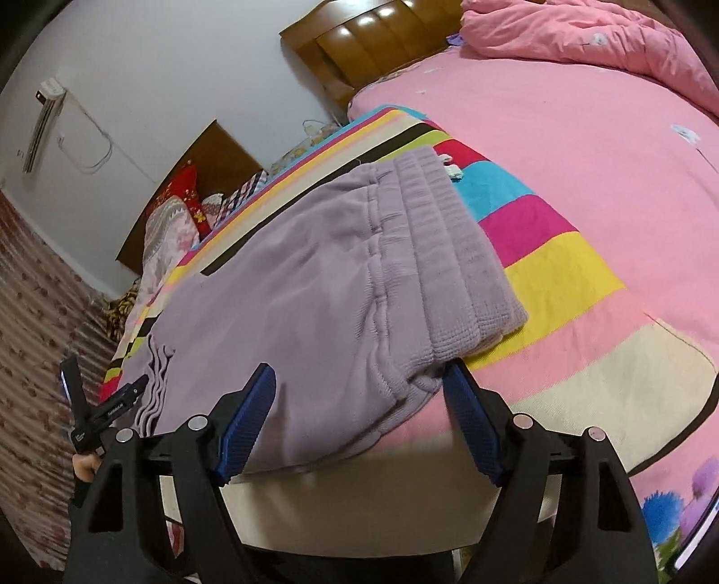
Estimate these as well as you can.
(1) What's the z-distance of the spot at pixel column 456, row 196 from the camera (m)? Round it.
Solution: 0.15
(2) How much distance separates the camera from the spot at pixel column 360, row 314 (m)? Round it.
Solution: 0.13
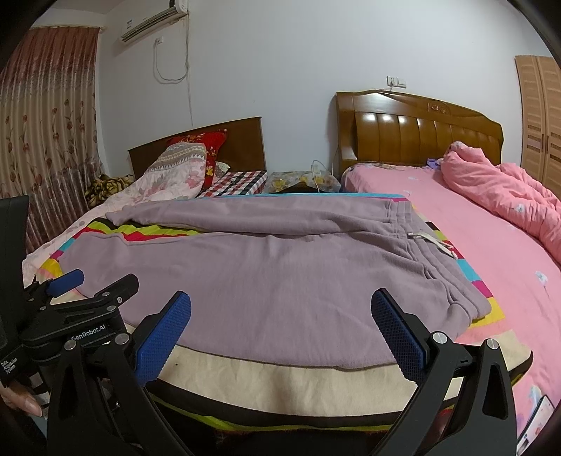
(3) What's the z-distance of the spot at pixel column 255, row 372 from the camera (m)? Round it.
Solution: 0.17
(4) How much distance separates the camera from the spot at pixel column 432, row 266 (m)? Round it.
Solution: 0.27
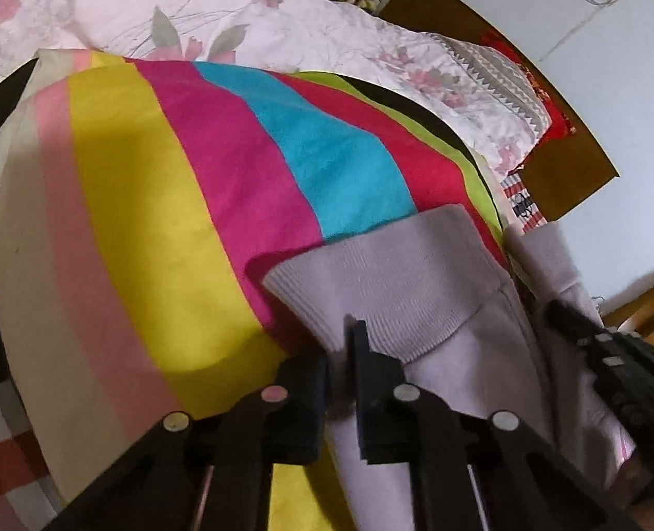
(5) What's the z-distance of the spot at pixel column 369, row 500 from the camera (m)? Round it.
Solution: 0.09
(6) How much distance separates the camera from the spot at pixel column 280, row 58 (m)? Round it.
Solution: 0.34
